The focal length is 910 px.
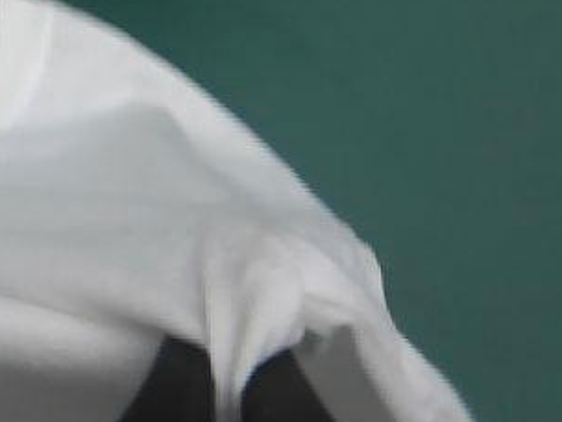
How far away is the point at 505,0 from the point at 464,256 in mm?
112

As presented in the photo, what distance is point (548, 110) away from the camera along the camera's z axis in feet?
1.281

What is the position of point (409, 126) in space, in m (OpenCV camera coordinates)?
(0.055, -0.036, 0.393)

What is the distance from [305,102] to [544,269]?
119 millimetres

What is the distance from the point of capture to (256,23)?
405 millimetres

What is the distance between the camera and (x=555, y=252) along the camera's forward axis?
1.250 ft

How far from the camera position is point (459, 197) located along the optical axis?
0.387 meters

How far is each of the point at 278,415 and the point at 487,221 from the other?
0.302 m

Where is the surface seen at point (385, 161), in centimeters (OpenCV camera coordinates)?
(4.4, -2.1, 39.2)

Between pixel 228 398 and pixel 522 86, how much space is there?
31.8 centimetres

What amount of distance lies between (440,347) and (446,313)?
13mm

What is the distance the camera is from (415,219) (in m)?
0.387

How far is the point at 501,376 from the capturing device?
1.229ft

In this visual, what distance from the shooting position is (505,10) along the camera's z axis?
398 mm

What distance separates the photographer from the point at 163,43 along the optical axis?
1.331 ft

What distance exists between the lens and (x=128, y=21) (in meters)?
0.408

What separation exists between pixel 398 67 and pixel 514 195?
73 mm

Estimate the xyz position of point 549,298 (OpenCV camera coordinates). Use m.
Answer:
(0.107, 0.035, 0.378)
